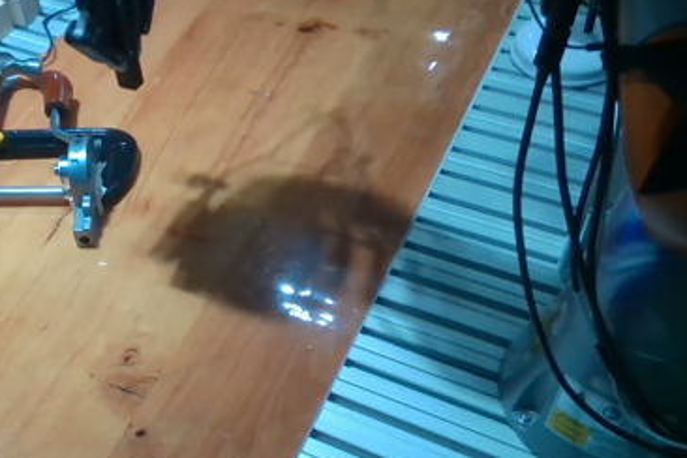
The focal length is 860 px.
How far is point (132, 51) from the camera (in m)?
0.823
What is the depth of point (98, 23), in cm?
76.8
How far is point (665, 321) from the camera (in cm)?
65.3
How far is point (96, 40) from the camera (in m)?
0.756
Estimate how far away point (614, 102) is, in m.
0.528
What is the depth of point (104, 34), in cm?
79.1
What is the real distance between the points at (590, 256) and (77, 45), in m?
0.469
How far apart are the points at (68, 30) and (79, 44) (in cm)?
1.4
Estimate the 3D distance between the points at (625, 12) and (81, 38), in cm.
43.6
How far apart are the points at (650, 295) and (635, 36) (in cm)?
24.0
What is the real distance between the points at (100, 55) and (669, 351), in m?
0.527
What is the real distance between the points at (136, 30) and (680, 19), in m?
0.483
